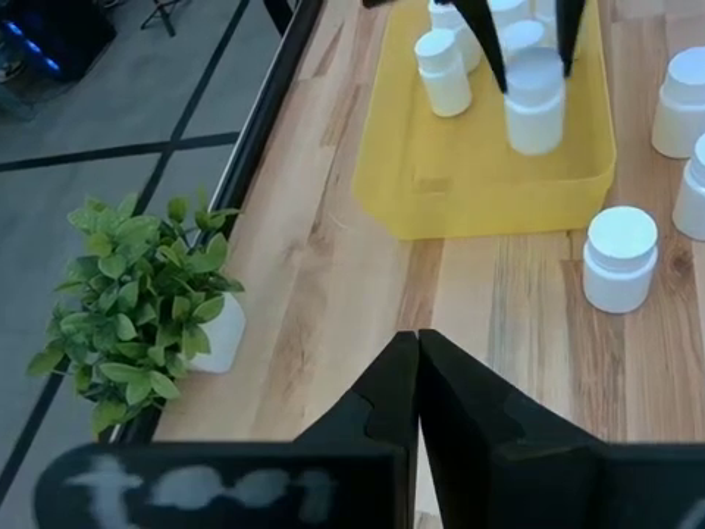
To put the bottle cap seen at x=702, y=65 dead centre, is aiming the camera a bit more to the left the correct fix? no
Pushing the bottle cap seen at x=702, y=65 rightward: does that bring it nearer the image centre? no
